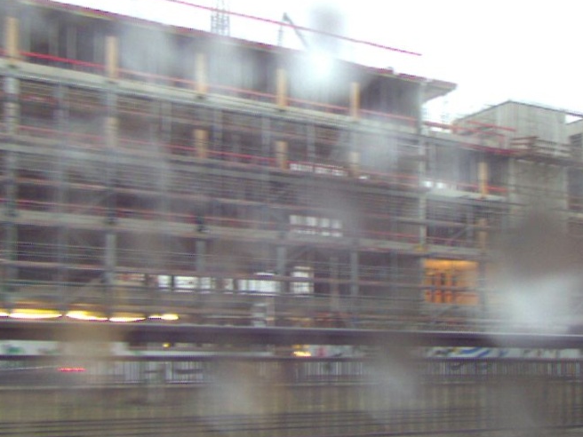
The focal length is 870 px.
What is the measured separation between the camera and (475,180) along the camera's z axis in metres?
62.2

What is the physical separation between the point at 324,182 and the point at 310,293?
22.9 ft

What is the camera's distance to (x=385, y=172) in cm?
6216

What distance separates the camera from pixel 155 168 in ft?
159

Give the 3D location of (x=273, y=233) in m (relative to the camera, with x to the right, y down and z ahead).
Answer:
(-1.08, 0.86, 50.96)

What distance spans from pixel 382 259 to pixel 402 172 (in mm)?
5869

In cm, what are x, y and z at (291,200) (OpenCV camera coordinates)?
(-7, -96, 5192)

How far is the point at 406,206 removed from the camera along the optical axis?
5989 centimetres

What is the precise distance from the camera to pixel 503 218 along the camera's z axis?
6351 cm

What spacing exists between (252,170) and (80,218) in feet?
38.4

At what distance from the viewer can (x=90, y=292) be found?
46386 mm

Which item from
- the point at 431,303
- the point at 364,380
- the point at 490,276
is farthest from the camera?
the point at 490,276

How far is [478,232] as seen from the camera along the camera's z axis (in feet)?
203

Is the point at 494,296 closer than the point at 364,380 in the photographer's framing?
No

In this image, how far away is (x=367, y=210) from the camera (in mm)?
55282

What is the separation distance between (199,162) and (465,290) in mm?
25002

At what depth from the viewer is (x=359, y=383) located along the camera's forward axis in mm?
32155

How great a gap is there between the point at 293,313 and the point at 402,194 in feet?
36.4

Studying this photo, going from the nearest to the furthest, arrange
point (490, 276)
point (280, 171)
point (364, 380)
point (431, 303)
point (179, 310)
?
point (364, 380), point (179, 310), point (280, 171), point (431, 303), point (490, 276)

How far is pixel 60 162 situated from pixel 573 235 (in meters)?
42.0

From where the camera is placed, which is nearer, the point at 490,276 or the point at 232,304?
the point at 232,304

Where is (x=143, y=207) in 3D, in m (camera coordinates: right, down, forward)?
(-8.25, -0.54, 48.86)

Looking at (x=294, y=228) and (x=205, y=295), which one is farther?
(x=294, y=228)
